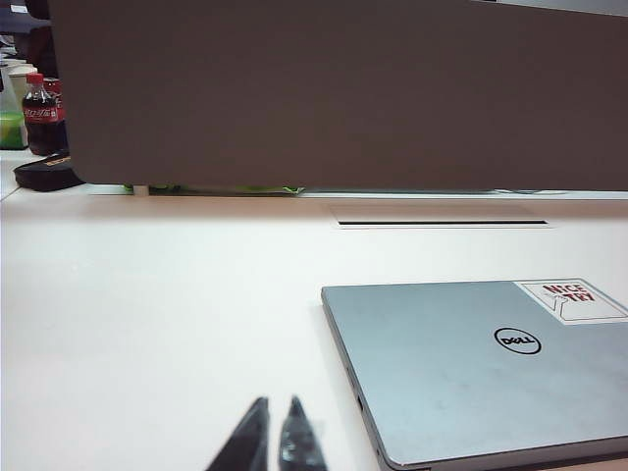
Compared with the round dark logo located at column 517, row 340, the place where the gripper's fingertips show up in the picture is lower.
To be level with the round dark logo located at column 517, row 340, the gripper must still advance 0.251 meters.
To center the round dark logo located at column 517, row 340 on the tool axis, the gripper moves 0.187 meters right and 0.204 meters down.
